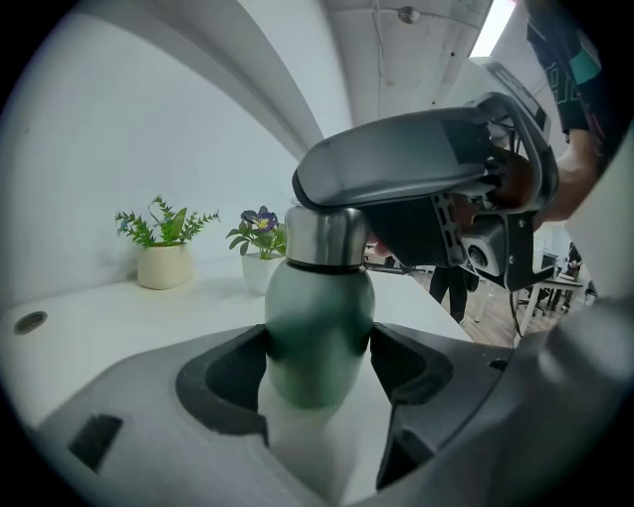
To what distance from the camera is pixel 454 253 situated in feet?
0.344

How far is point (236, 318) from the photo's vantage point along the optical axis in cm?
17.8

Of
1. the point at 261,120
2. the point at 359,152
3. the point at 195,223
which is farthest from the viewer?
the point at 261,120

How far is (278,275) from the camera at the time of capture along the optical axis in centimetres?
7.5

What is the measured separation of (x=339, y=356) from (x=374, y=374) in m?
0.084

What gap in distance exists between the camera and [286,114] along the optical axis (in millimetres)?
592

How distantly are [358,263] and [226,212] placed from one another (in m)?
0.517

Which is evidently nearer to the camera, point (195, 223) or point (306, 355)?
point (306, 355)

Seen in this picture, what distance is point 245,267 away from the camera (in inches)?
10.03

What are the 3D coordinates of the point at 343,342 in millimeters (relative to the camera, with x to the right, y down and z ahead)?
(13, 44, 67)

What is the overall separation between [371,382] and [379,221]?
139 mm

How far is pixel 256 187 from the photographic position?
0.566 meters

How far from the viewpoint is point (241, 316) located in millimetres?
184

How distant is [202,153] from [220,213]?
19.0 cm

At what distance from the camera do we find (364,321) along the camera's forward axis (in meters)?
0.072

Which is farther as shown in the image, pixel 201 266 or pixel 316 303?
pixel 201 266

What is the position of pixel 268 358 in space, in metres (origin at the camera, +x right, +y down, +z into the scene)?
(-0.031, 0.066, 0.081)

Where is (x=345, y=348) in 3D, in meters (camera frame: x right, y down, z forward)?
(0.015, 0.048, 0.068)

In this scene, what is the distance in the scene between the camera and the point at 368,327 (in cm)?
7.6

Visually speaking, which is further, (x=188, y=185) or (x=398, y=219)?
(x=188, y=185)

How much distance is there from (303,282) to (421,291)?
1.247 feet

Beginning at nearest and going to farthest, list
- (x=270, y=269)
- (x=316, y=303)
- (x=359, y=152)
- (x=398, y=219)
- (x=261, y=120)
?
(x=359, y=152) < (x=316, y=303) < (x=398, y=219) < (x=270, y=269) < (x=261, y=120)

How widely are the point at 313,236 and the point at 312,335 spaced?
4.6cm
